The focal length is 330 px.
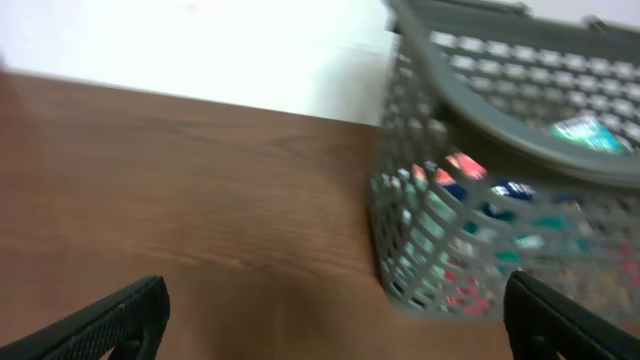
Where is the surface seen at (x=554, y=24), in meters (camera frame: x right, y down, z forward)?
(0.283, -0.190, 0.390)

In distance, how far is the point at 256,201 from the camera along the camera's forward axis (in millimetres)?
465

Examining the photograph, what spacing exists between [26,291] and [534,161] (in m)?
0.454

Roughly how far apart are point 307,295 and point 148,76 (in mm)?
500

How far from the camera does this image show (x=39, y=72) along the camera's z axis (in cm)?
59.6

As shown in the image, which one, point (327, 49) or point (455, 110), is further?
point (327, 49)

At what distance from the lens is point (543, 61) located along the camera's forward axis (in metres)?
0.416

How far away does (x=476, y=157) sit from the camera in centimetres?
19.2

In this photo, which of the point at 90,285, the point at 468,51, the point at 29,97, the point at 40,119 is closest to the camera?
the point at 90,285

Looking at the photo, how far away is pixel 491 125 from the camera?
16.0 centimetres

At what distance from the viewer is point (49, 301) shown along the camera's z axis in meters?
0.323

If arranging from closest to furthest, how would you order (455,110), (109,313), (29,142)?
(109,313)
(455,110)
(29,142)

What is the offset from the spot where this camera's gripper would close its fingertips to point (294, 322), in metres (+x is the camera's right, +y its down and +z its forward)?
(-0.029, 0.119, 0.254)

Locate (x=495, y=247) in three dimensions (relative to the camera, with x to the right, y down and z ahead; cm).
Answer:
(12.8, 4.9, 23.9)

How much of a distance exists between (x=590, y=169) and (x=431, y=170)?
0.100 metres

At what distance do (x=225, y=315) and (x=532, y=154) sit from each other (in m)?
0.318

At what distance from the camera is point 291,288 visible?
0.378m

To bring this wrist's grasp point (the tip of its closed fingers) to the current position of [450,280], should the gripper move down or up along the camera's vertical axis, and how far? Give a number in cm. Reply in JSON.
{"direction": "down", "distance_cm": 5.6}

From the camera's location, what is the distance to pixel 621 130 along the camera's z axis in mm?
444

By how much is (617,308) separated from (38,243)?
0.655 meters

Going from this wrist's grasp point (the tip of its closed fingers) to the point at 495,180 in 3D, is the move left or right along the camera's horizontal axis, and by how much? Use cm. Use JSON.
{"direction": "right", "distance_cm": 10.5}

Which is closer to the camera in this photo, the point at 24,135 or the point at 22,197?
the point at 22,197

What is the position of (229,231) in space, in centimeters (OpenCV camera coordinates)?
(-12.0, 6.6, 42.0)

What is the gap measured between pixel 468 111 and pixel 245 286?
0.994 feet

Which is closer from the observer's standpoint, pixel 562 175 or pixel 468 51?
pixel 562 175

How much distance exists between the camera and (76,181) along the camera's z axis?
1.430 feet

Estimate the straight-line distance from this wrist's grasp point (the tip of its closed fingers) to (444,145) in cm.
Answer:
16.0
